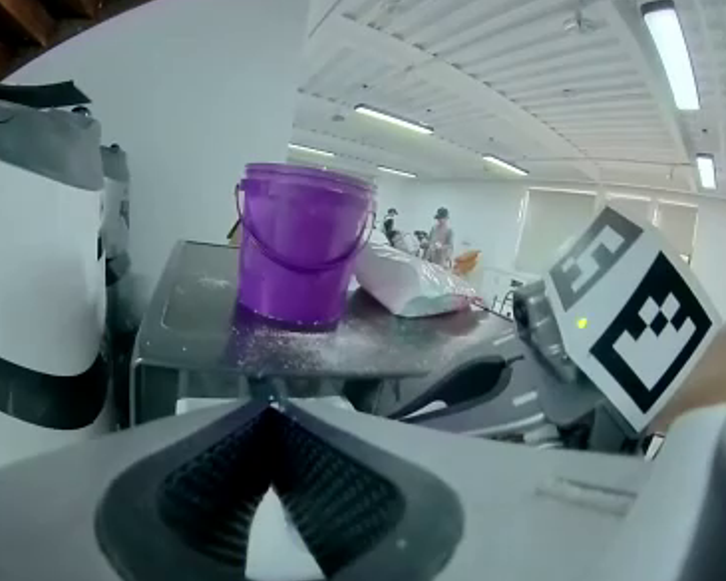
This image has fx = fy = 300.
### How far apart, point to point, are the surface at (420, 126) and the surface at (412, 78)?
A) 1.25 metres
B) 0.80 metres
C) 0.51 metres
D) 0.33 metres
A) 1.25 metres

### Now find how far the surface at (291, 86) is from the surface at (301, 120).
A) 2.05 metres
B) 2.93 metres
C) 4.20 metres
B) 2.93 metres

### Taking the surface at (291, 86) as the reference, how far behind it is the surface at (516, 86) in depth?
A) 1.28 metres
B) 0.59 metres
A) 1.28 metres

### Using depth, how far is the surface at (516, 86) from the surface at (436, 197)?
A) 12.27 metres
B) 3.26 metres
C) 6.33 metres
B) 3.26 metres

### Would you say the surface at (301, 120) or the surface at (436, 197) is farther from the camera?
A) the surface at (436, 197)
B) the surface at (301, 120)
A) the surface at (436, 197)

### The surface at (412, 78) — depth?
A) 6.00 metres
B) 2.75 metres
B) 2.75 metres

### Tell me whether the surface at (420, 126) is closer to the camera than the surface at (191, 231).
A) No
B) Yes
A) No

